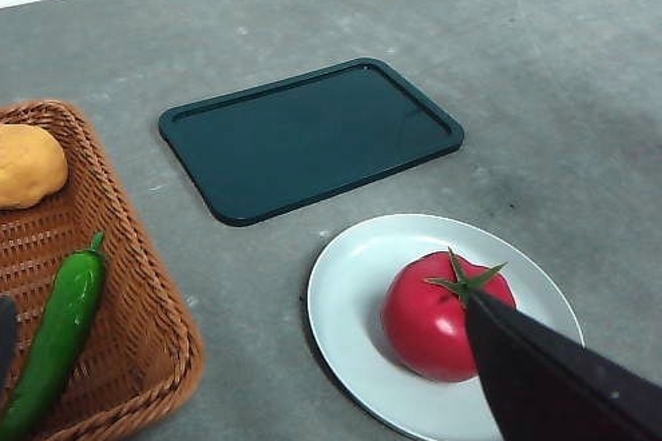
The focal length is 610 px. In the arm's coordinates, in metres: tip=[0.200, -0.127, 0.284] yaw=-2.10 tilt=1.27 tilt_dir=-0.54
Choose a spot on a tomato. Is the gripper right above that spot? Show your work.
Tomato: pixel (429, 318)
Where the gripper would land: below the picture
Gap right in the picture ≈ 0.115 m
Gap up in the picture ≈ 0.154 m
Picture right, in the arm's axes = (cos(yaw), sin(yaw)) = (cos(-2.10), sin(-2.10)) = (-0.505, -0.863)
Picture up, in the arm's axes = (-sin(yaw), cos(yaw)) = (0.863, -0.505)
Move = gap right × picture right + gap up × picture up = 0.115 × (-0.505, -0.863) + 0.154 × (0.863, -0.505) = (0.075, -0.177) m
Target = tip + move = (0.200, -0.127) + (0.075, -0.177) = (0.275, -0.304) m
Distance to move = √(0.075² + (-0.177)²) = 0.192 m
Lined up (within 0.02 m)? 0.192 ≥ 0.02, so no
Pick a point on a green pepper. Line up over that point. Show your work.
Green pepper: pixel (58, 336)
Where the gripper would land: below the picture
Gap right in the picture ≈ -0.110 m
Gap up in the picture ≈ 0.150 m
Picture right, in the arm's axes = (cos(yaw), sin(yaw)) = (cos(-2.10), sin(-2.10)) = (-0.505, -0.863)
Picture up, in the arm's axes = (-sin(yaw), cos(yaw)) = (0.863, -0.505)
Move = gap right × picture right + gap up × picture up = -0.110 × (-0.505, -0.863) + 0.150 × (0.863, -0.505) = (0.185, 0.019) m
Target = tip + move = (0.200, -0.127) + (0.185, 0.019) = (0.385, -0.108) m
Distance to move = √(0.185² + 0.019²) = 0.186 m
Lined up before the move (within 0.02 m)? 0.186 ≥ 0.02, so no
